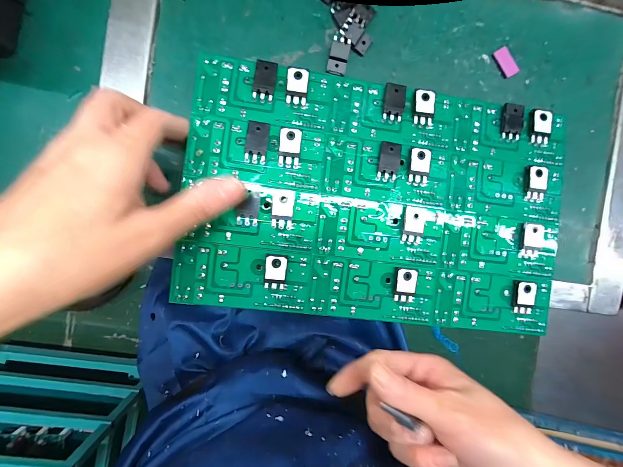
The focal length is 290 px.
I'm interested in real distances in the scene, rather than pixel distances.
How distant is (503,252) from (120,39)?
0.330 meters

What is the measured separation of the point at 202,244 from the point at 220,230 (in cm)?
1.5

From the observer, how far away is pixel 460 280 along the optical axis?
0.221 m

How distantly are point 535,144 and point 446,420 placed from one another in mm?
212

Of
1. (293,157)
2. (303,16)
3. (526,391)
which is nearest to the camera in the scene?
(293,157)

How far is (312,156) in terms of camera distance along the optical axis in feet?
0.689

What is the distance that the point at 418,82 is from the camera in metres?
0.248

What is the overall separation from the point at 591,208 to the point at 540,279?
0.333 ft

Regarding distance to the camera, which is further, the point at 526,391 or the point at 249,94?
the point at 526,391

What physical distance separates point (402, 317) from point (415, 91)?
169mm

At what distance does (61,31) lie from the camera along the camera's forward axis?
0.215 m

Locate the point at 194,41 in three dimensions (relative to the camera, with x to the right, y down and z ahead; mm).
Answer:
(-92, -150, 228)

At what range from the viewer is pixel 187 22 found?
0.227m

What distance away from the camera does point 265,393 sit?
9.82 inches

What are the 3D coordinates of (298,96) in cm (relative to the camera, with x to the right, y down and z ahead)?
(-0.9, -9.8, 20.8)

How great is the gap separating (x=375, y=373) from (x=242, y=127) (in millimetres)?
188

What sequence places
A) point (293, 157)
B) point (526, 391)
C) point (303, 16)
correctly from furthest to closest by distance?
point (526, 391), point (303, 16), point (293, 157)

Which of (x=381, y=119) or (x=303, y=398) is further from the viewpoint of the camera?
(x=303, y=398)

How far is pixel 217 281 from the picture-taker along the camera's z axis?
20.4 centimetres

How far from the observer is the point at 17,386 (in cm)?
54.5

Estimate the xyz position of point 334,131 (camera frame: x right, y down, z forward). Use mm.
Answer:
(17, -75, 213)

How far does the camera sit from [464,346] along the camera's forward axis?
3.611 feet

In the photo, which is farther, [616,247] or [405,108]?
[616,247]
